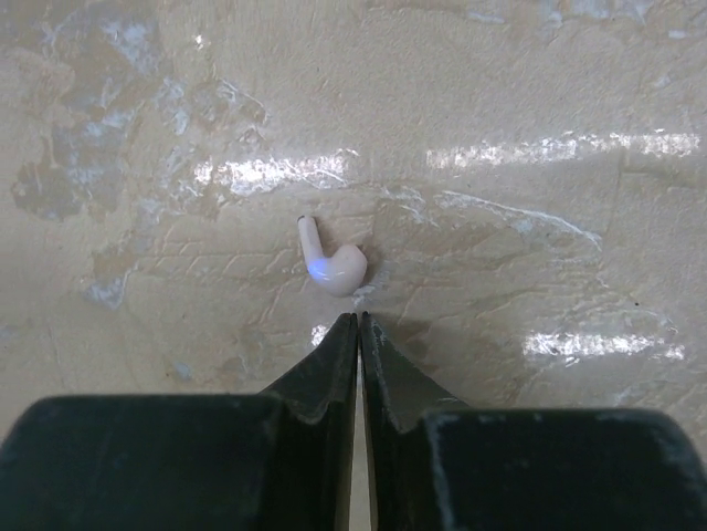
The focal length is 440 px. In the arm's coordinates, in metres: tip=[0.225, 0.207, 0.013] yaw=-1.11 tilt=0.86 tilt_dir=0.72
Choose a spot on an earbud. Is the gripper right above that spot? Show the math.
Earbud: at (339, 273)
Where the gripper would land: (361, 322)
Offset right in the image ≈ -0.005 m
Offset up in the image ≈ 0.018 m
Image right, in the arm's axes = (cos(yaw), sin(yaw)) = (cos(-1.11), sin(-1.11)) = (0.445, -0.896)
Image up, in the arm's axes = (-sin(yaw), cos(yaw)) = (0.896, 0.445)
Move = offset right * image right + offset up * image up = -0.005 * (0.445, -0.896) + 0.018 * (0.896, 0.445) = (0.014, 0.012) m
Goal = tip + move = (0.225, 0.207) + (0.014, 0.012) = (0.239, 0.219) m
Length of the move = sqrt(0.014^2 + 0.012^2) = 0.018 m
Lined up (within 0.02 m)? 0.018 < 0.02, so yes
